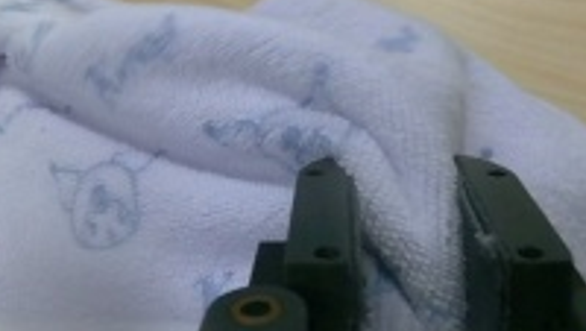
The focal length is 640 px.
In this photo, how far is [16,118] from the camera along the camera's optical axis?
0.168 metres

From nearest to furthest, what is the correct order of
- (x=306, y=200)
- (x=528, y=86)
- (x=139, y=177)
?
(x=306, y=200), (x=139, y=177), (x=528, y=86)

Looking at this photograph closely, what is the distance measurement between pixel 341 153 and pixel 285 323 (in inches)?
2.02

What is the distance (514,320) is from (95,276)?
0.089 m

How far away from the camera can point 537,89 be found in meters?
0.222

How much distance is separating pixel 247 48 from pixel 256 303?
6.9cm

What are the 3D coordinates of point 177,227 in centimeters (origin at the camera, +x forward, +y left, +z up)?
(13.1, 2.3, -1.2)

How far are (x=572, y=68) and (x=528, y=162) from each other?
114mm

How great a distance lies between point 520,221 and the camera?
0.083 m

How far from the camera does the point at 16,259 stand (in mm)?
141

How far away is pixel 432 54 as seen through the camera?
0.456 feet

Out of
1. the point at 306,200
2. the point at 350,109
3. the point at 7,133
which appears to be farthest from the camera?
the point at 7,133

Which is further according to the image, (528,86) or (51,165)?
(528,86)

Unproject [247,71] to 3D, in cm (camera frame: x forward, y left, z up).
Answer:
(13.0, 0.9, 1.9)

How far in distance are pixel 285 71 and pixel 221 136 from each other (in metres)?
0.018

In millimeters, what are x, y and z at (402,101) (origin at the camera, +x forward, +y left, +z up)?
(115, -20, 12)

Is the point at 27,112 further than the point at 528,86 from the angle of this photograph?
No

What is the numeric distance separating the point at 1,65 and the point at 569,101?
0.594 feet

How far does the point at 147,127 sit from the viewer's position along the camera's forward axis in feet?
0.465

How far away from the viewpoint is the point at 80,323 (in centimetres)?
13.2

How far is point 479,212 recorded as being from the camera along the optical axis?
87 mm

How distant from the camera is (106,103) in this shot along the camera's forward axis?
0.150m

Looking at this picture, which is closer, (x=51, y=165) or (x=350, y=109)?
(x=350, y=109)
